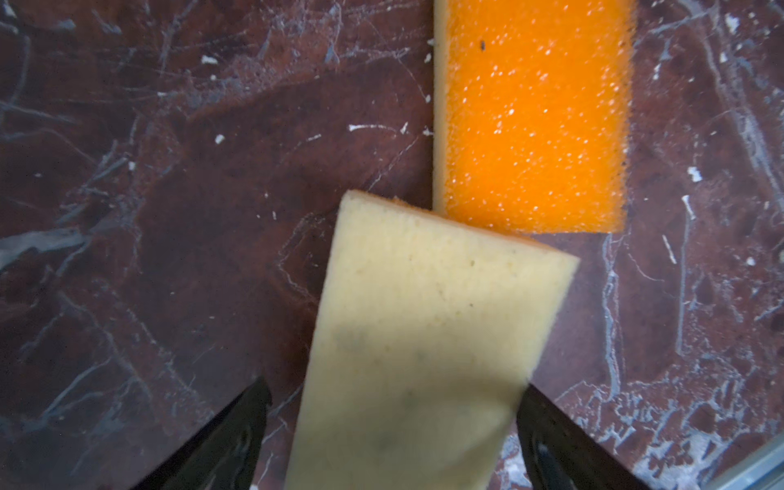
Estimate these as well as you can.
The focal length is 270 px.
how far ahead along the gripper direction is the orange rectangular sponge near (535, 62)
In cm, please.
4.9 centimeters.
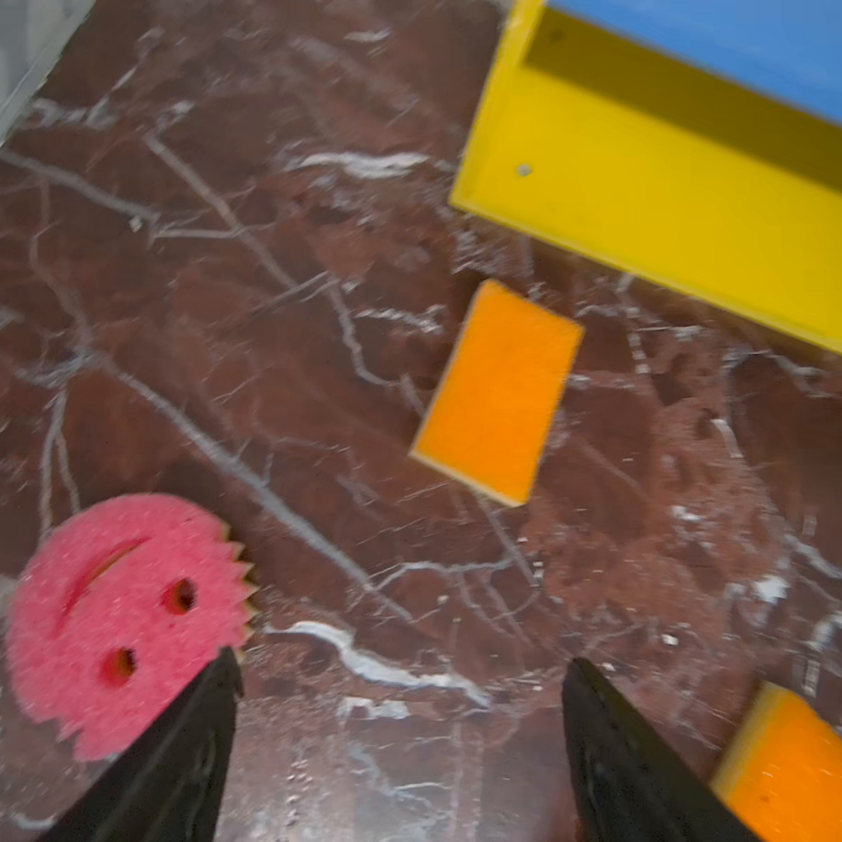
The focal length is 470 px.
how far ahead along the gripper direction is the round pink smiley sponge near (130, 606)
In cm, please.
8.9 centimeters.
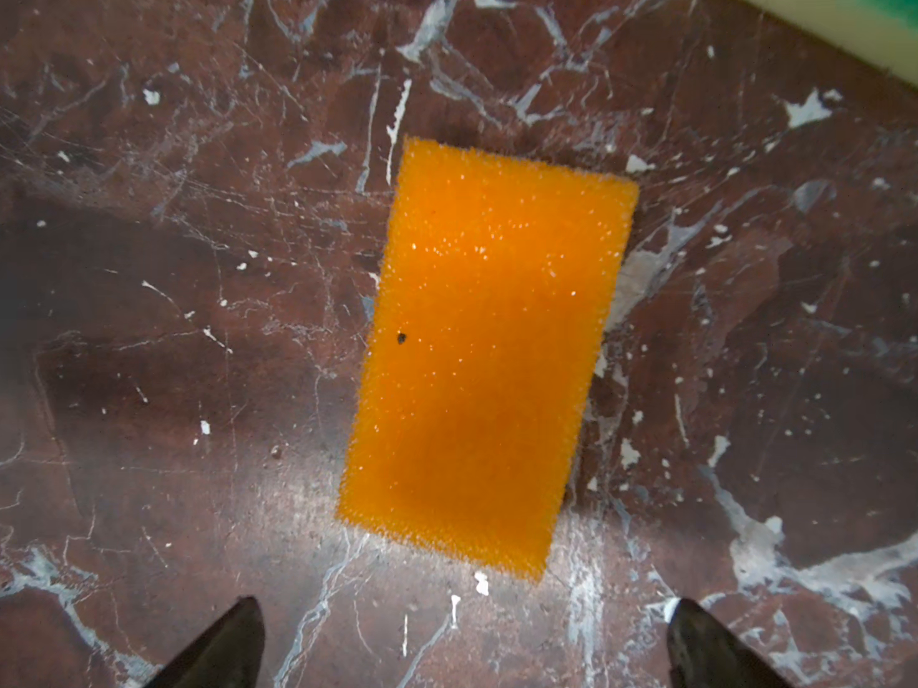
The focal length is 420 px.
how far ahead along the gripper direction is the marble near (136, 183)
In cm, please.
10.6 centimeters.
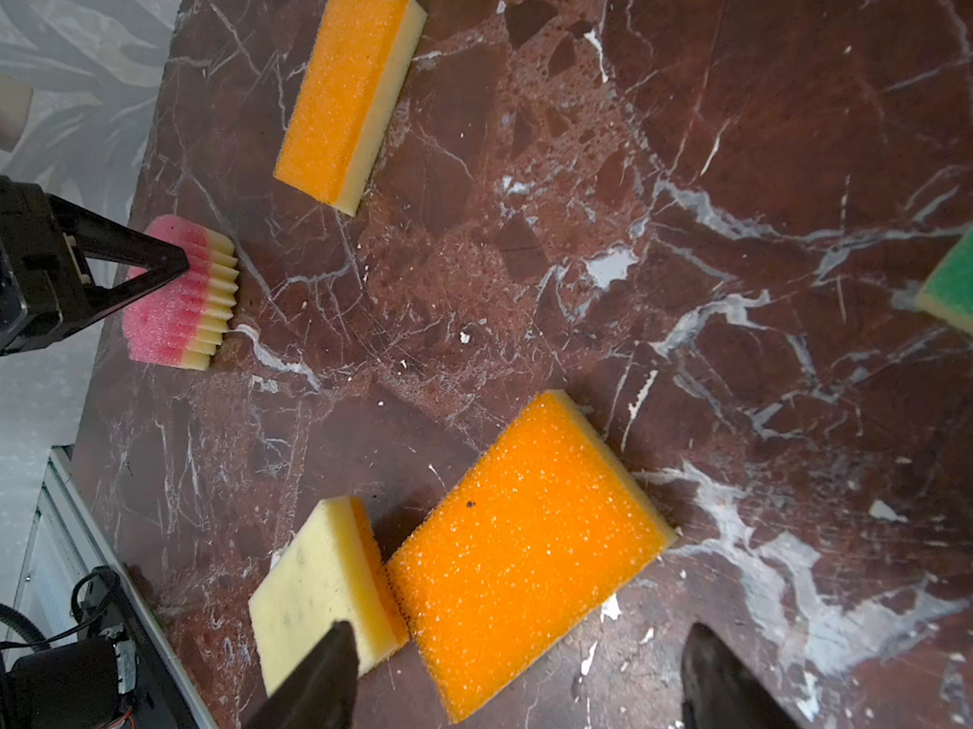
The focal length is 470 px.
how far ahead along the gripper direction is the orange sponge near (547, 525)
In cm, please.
7.3 centimeters.
